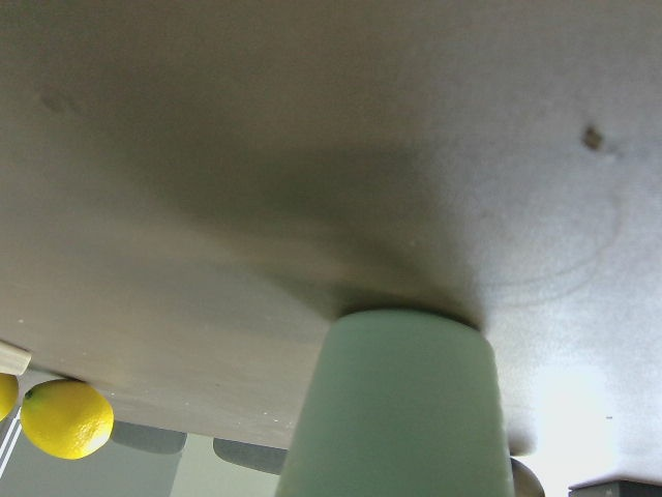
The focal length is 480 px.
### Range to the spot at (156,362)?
30.3 cm.

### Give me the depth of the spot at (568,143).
7.6 cm.

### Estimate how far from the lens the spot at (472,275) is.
12.3 cm.

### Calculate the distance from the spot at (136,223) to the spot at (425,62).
9.2 cm.

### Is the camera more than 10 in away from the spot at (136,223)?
No.

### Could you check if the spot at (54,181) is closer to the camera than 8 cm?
No.

